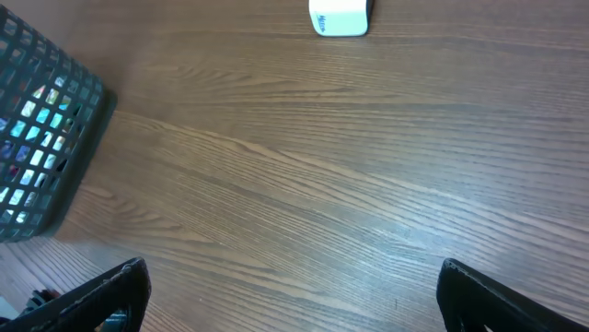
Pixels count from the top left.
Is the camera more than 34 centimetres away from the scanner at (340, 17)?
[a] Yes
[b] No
[a] Yes

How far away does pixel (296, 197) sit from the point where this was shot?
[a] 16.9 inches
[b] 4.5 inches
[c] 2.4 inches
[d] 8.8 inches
[a] 16.9 inches

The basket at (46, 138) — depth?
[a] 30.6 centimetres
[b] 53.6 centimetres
[b] 53.6 centimetres

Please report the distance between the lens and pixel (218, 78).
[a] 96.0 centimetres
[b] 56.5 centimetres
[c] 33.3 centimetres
[b] 56.5 centimetres

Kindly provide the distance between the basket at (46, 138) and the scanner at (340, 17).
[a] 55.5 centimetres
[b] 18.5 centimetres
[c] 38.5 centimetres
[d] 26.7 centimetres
[a] 55.5 centimetres

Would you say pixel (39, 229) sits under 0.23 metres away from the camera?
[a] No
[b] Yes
[a] No

